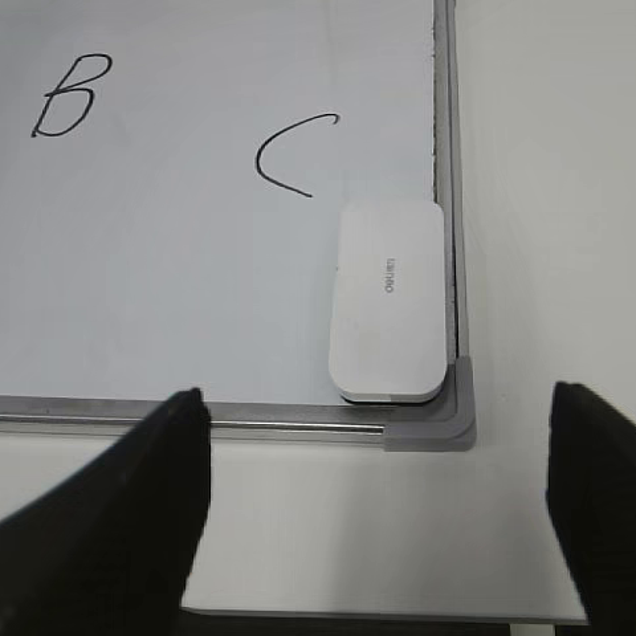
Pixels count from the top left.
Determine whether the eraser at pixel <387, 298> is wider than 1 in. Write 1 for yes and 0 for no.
1
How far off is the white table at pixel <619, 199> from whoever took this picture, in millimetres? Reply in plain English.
From where the picture was taken, the white table at pixel <619, 199> is about 424 mm away.
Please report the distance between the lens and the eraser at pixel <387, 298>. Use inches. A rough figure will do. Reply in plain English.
The eraser at pixel <387, 298> appears at a camera distance of 14 in.
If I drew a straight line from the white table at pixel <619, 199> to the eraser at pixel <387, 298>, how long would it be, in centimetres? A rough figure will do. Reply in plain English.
The Euclidean distance from the white table at pixel <619, 199> to the eraser at pixel <387, 298> measures 18 cm.
